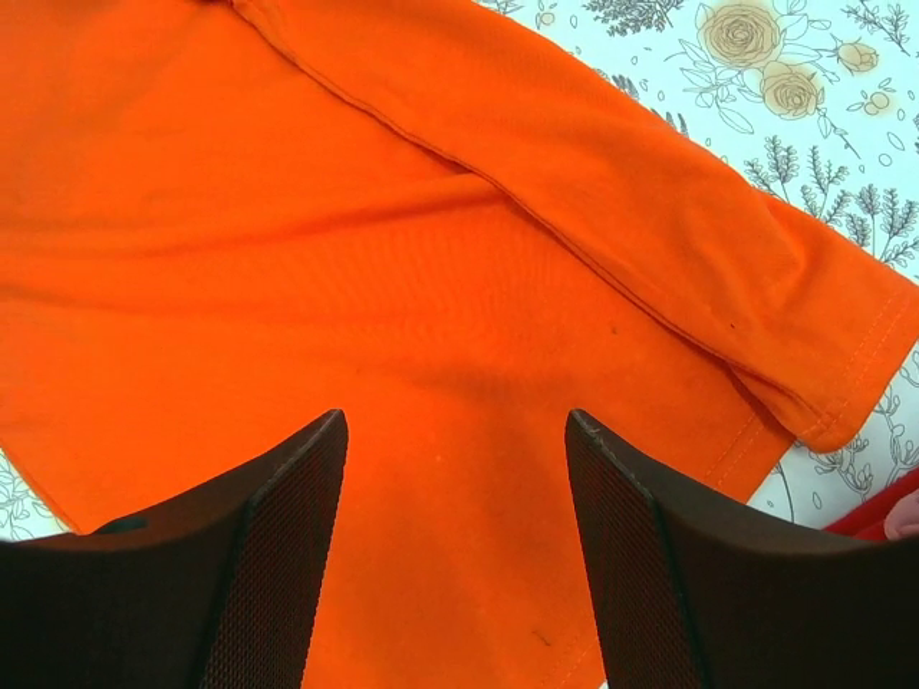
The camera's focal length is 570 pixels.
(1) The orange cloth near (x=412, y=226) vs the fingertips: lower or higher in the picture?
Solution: higher
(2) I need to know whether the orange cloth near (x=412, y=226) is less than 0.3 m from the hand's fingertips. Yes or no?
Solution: yes
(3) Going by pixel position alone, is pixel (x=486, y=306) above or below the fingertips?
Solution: above
